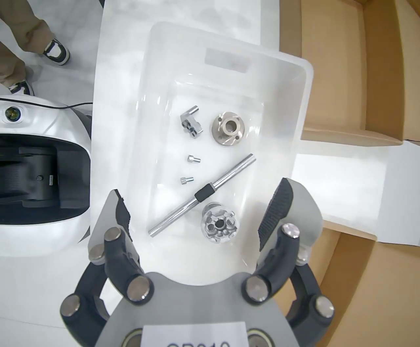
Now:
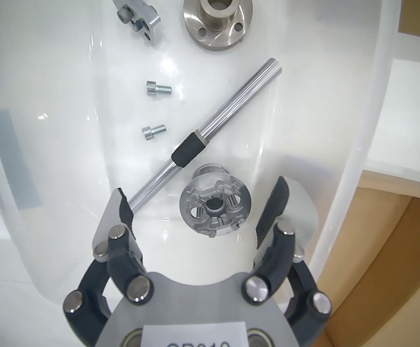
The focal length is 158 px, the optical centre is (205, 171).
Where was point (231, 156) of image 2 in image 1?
[227, 200]
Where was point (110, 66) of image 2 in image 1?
[171, 145]
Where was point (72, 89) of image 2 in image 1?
[146, 152]
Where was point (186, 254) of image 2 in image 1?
[189, 269]
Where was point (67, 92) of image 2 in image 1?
[143, 153]
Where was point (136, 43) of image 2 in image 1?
[187, 137]
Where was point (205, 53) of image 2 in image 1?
[220, 146]
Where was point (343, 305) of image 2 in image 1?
hidden
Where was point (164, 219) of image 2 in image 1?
[180, 238]
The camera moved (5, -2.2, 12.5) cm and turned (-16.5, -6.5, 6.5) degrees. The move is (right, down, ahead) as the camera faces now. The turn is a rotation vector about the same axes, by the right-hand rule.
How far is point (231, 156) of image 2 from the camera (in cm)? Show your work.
Match in image 1: (227, 200)
Lens distortion: small
Without the rotation = (227, 200) rotated by (16.5, 6.5, -6.5) degrees = (246, 151)
Parallax in x = 246 − 231 = 15 px
Pixels from centre = 246 − 205 = 41 px
Depth = (focal length × move right − pixels from centre × move ahead) ÷ parallax = (158 × 5 − 41 × 12.5) ÷ 15 = (790 − 512.5) ÷ 15 = 277.5 ÷ 15 = 18.5 cm
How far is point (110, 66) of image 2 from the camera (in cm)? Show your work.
Match in image 1: (171, 145)
Lens distortion: too large to triangulate
Depth ≈ 14.4 cm
